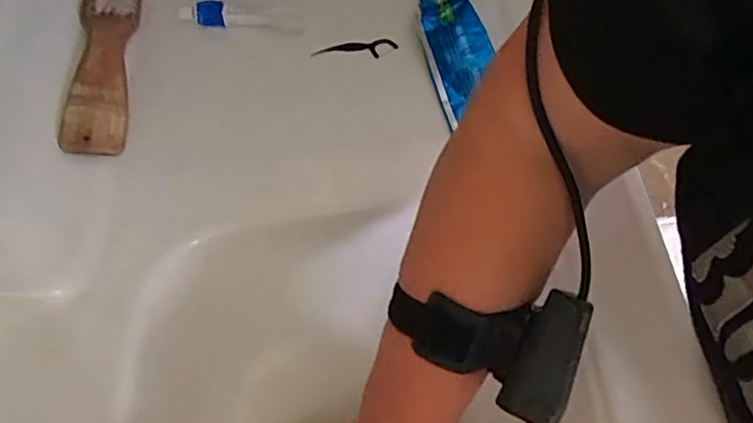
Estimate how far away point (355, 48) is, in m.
0.513
